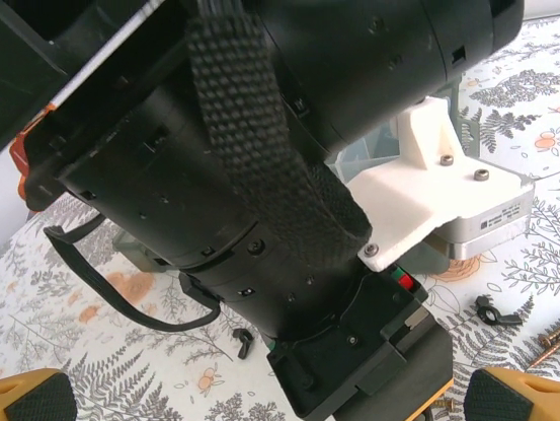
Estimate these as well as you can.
If you swept your gaze across the photo from one side edge to the other, which edge, right or left, should you start from to reach the long brass screw at pixel (554, 349) as early as possible?
Answer:
Right
Panning a tight window horizontally from the brass-coloured screw at pixel (451, 408) toward the long brass screw at pixel (554, 349): is that a pan to the left or right?
Answer:
Right
If the left and right halves of the photo were swapped, would the brass-coloured screw at pixel (451, 408) end up in the right half?
Answer:
No
